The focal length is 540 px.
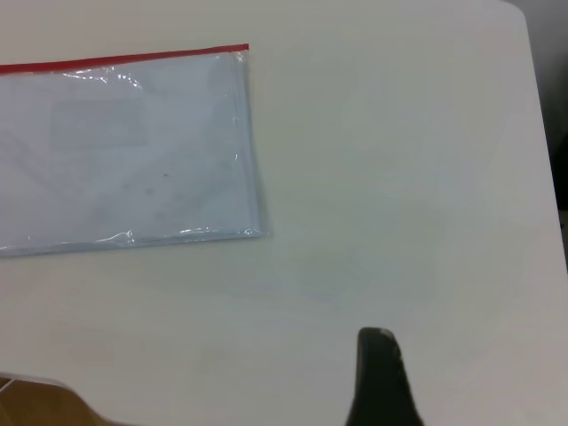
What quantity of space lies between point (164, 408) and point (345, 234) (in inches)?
8.41

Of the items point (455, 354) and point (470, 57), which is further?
point (470, 57)

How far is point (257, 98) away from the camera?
1.857 ft

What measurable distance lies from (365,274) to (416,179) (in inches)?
4.66

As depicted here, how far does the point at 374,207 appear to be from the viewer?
51.3 centimetres

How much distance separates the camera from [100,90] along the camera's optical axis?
1.826 feet

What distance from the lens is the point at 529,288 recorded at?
48.3 cm

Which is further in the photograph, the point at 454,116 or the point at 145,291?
the point at 454,116

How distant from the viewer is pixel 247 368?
43.1 centimetres

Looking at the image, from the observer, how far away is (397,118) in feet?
1.858

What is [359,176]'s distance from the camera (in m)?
0.528

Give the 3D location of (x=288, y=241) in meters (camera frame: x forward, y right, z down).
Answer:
(0.489, 0.009, 0.022)

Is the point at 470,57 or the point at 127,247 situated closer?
the point at 127,247

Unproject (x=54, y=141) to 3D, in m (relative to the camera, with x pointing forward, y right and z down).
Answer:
(0.524, -0.216, -0.073)

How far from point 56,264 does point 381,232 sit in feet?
0.944

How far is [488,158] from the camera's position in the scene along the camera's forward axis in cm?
55.0

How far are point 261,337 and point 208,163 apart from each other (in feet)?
0.587

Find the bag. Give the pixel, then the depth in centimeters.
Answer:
[124, 150], 52.4 centimeters
